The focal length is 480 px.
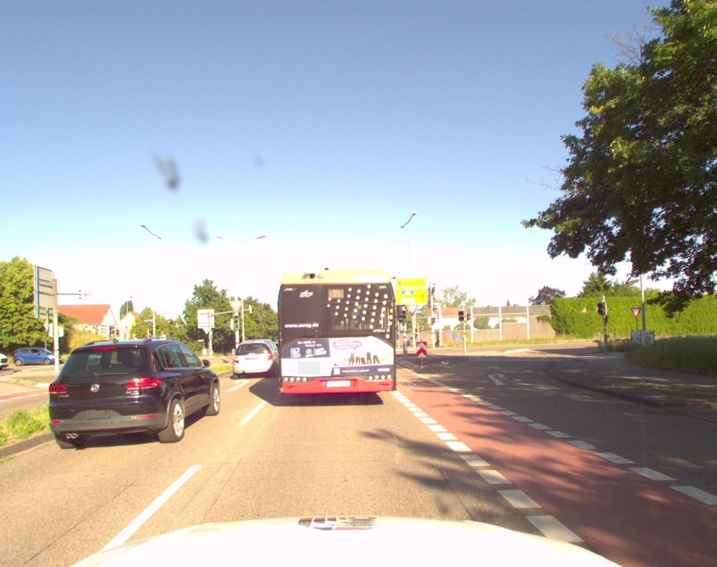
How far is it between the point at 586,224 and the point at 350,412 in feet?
26.2

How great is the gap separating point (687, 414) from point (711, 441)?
275cm

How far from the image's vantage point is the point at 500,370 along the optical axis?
67.1ft

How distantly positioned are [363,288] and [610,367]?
12893mm

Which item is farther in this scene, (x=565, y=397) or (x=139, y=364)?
(x=565, y=397)

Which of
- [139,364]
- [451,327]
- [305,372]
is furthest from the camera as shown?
[451,327]

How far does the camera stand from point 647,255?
16922 millimetres

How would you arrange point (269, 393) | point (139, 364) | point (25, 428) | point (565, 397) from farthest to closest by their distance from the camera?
point (269, 393), point (565, 397), point (25, 428), point (139, 364)

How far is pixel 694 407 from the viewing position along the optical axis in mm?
9717

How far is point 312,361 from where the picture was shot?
10.0 metres

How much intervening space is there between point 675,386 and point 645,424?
4.67m

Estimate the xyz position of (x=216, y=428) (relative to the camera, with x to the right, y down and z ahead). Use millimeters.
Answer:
(-2494, 2506, 7993)

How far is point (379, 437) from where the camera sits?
7.15 metres

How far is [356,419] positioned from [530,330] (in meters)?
62.2

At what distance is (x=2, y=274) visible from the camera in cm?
5484

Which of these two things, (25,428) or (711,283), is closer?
(25,428)

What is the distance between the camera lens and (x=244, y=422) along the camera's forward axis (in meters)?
8.48

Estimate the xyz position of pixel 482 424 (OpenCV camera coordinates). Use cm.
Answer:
(212, 243, 820)

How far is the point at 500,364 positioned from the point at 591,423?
15.9 meters

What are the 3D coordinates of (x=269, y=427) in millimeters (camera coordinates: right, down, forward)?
(-1553, 2464, 7962)

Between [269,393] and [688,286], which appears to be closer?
[269,393]

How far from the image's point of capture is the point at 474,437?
7202mm

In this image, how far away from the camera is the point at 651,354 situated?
18.3 m
